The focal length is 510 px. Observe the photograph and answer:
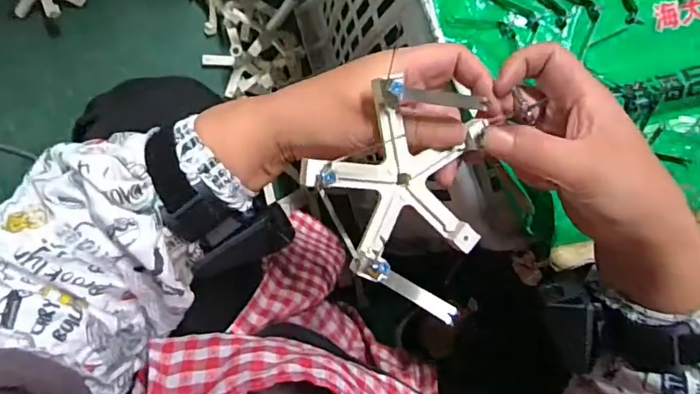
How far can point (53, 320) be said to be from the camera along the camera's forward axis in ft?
0.926

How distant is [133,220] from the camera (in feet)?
0.963

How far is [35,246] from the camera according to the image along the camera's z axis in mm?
294

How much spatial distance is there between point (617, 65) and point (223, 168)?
1.075ft

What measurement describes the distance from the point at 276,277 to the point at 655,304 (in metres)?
0.336

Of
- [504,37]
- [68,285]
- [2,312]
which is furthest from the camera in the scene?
[504,37]

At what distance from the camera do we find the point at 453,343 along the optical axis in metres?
0.651

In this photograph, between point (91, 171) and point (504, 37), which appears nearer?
point (91, 171)

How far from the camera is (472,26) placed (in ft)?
1.329

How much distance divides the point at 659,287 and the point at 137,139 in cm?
32.3

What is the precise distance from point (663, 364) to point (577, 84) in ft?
0.576

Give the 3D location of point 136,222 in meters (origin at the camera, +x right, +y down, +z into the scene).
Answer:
(-0.123, 0.015, 0.295)

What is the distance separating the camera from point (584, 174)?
0.258m

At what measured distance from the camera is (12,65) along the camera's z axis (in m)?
0.761

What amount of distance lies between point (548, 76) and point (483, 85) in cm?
3.5

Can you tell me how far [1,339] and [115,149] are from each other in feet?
0.388

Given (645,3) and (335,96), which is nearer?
(335,96)

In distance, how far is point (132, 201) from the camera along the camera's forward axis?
291 millimetres

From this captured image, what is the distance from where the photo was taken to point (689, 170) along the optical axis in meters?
0.426

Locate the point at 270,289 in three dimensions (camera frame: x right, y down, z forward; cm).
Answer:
(-7.6, 9.0, 49.1)

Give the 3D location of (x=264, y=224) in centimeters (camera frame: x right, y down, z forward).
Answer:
(-5.7, 1.8, 33.8)

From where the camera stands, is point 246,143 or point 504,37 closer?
point 246,143

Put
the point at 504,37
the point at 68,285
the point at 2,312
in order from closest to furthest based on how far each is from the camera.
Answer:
1. the point at 2,312
2. the point at 68,285
3. the point at 504,37
